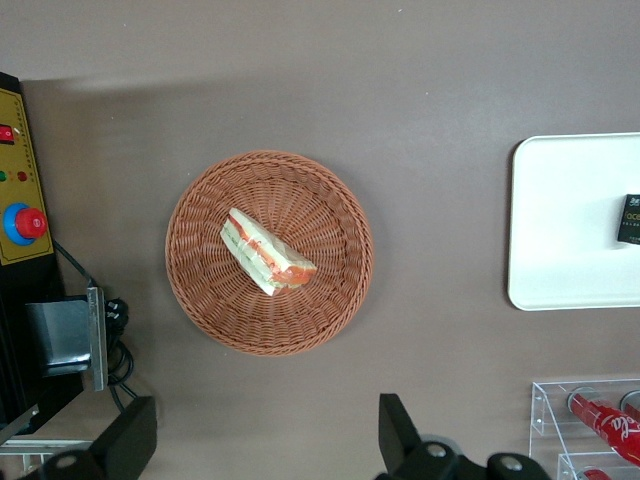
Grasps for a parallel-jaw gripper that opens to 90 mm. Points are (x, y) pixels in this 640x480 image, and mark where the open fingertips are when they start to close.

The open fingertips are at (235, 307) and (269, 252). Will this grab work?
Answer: No

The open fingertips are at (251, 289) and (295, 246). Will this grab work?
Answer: Yes

